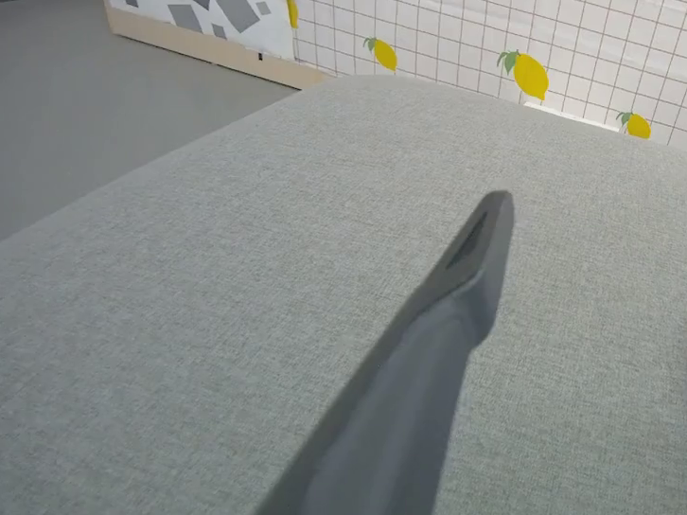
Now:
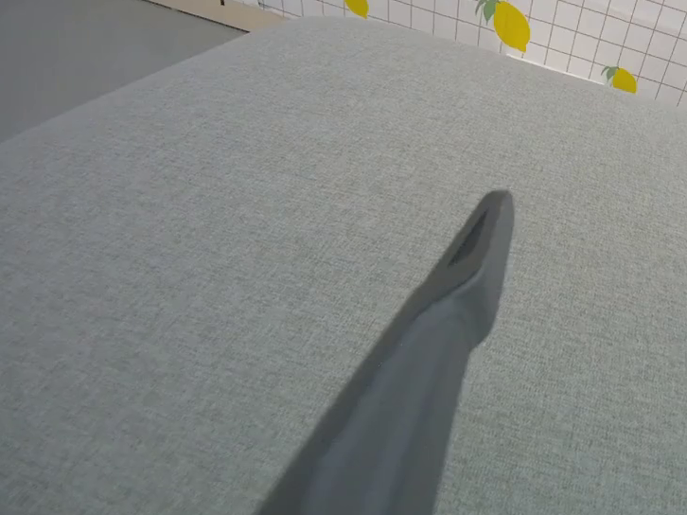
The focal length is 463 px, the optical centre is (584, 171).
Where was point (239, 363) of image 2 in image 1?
[316, 385]
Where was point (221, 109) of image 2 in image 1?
[285, 162]
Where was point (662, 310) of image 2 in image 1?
[683, 340]
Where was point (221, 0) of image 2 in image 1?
[259, 55]
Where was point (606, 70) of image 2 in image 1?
[620, 116]
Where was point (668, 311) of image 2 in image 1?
out of view
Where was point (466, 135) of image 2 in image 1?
[501, 183]
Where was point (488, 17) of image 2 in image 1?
[509, 68]
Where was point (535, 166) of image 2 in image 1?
[563, 209]
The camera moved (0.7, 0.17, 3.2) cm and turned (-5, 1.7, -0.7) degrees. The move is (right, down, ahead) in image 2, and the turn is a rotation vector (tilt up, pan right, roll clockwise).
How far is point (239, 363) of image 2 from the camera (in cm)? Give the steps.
In image 1: (316, 385)
Lens distortion: too large to triangulate
Depth ≈ 17.3 cm
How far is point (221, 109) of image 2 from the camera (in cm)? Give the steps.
In image 1: (285, 162)
Lens distortion: too large to triangulate
Depth ≈ 28.8 cm
